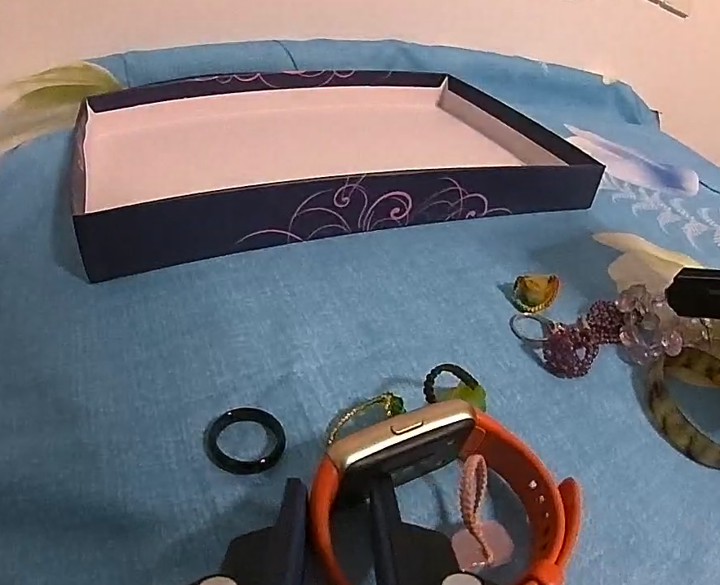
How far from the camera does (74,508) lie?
0.110 metres

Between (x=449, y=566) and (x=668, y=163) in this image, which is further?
(x=668, y=163)

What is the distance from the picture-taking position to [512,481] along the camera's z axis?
5.11 inches

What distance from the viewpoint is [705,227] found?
329 millimetres

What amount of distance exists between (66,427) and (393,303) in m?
0.127

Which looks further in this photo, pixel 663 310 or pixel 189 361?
pixel 663 310

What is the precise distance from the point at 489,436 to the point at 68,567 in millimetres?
117

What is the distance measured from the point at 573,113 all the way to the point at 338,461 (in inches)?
21.13

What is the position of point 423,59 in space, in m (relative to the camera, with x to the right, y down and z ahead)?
(0.065, -0.236, 0.465)

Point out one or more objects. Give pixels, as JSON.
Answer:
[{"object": "orange watch band", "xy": [543, 500]}]

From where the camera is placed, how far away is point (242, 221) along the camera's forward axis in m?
0.204

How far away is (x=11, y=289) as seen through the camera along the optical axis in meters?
0.177

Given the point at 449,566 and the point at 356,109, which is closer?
the point at 449,566

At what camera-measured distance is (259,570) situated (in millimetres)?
76

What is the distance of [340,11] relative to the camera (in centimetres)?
42.3

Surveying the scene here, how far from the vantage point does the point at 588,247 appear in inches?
10.29

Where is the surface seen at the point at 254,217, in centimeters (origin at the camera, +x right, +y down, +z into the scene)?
(-4.4, -3.2, 20.6)

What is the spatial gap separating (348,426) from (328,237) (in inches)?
4.21
